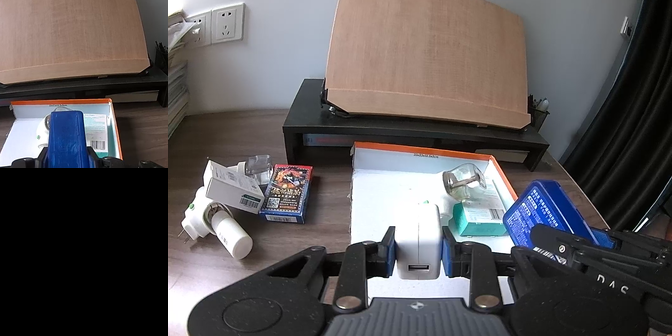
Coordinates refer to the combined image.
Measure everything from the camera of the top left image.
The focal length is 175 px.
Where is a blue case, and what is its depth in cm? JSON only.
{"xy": [67, 151], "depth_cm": 12.1}
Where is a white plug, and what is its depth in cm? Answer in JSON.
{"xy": [42, 132], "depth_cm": 29.4}
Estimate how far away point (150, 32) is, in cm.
48.3
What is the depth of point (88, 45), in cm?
38.6
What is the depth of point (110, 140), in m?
0.30
